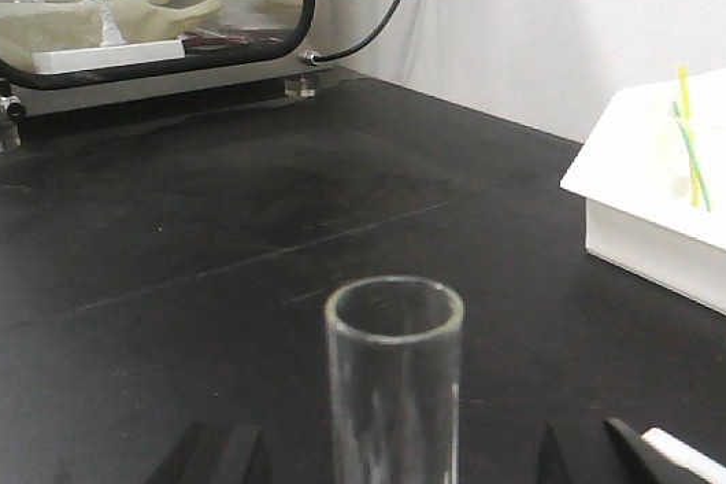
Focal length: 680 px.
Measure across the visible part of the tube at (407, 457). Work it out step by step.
Actual size ≈ 2.2 cm
Edge pixels: (333, 457), (456, 457)
Apparent size = 456 − 333 = 123 px
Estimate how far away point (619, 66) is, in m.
0.700
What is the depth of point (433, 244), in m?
0.565
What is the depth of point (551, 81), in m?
0.776
